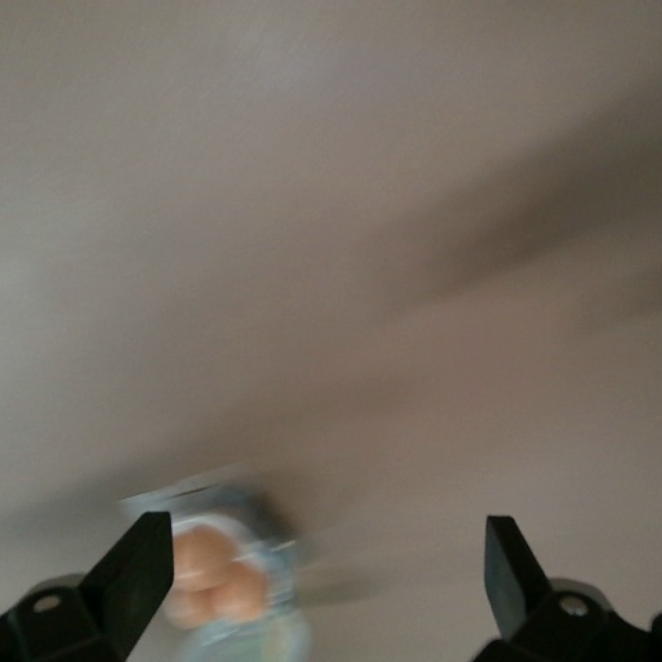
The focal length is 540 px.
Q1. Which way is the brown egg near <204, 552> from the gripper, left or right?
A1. Left, I think.

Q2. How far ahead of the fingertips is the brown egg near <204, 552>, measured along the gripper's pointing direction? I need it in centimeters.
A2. I'd say 19.4 cm.

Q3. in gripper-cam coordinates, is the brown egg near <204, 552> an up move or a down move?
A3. Direction: down.

